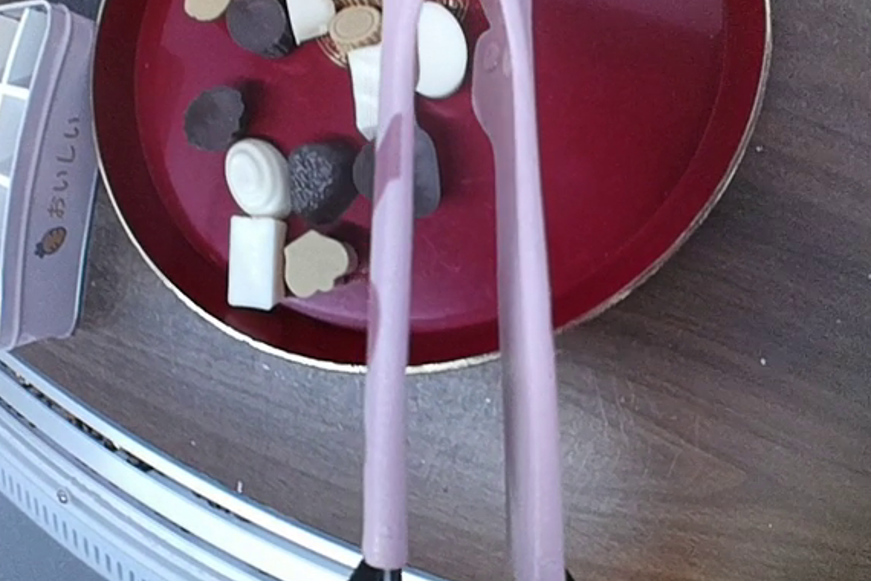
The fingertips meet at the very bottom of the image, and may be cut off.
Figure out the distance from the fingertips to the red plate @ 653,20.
19.9 cm
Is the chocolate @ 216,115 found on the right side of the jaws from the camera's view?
Nope
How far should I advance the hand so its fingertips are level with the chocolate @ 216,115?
14.3 cm
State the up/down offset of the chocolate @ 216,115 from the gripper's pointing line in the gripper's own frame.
Up by 7.5 cm
